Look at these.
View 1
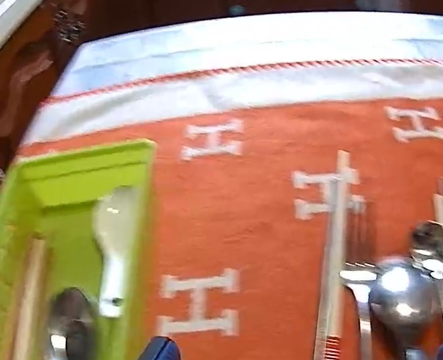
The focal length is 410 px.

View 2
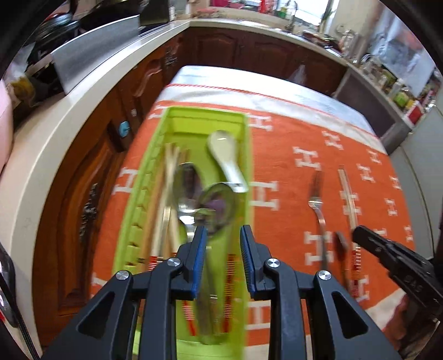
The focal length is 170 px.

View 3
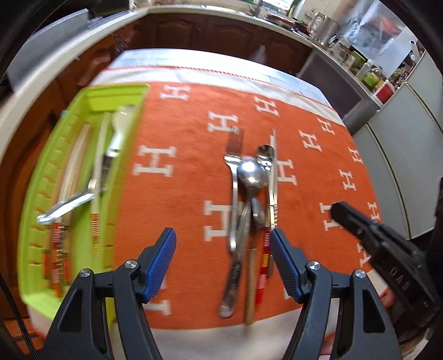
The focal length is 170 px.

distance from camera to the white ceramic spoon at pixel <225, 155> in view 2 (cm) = 22.1
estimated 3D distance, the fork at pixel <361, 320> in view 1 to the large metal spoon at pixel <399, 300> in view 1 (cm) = 2.4
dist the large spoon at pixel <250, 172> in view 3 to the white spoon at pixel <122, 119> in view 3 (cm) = 18.9
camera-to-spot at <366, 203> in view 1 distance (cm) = 27.1
